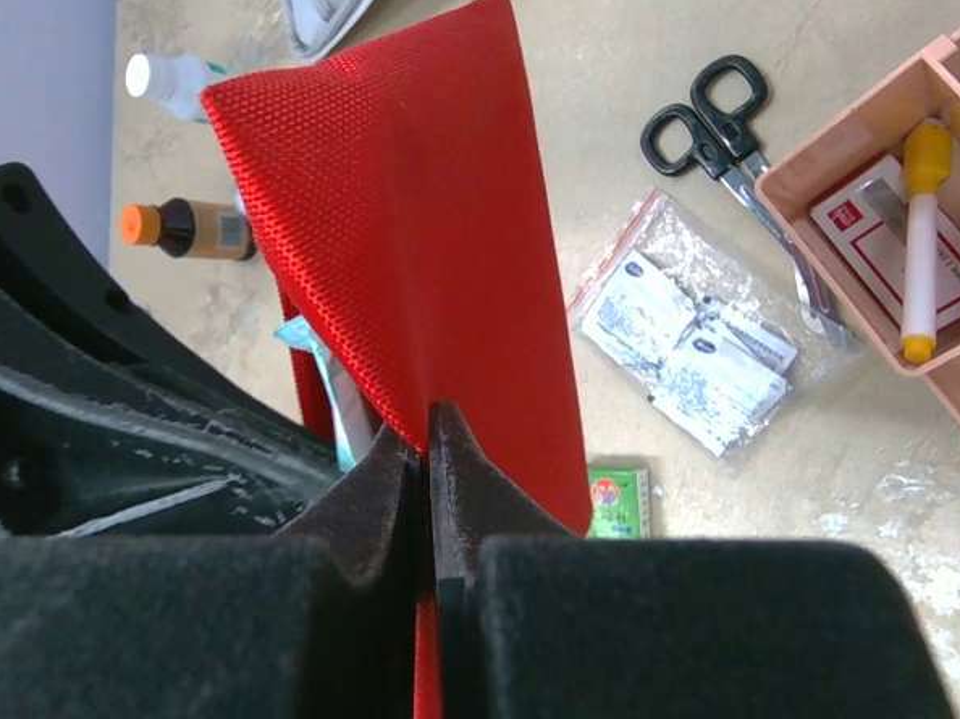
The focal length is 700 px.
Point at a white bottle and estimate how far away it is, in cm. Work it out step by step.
Position in the image: (165, 79)
Edges: (162, 103), (184, 55)
Apparent size = sqrt((184 - 162)^2 + (103 - 55)^2) = 53 px
Real size: about 3.8 cm
Depth = focal length * real size / apparent size = 700 * 3.8 / 53 = 50.2 cm
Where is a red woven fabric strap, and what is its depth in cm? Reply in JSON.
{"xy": [378, 146], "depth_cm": 11.0}
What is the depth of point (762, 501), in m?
0.34
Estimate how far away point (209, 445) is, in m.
0.15
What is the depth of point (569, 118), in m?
0.39
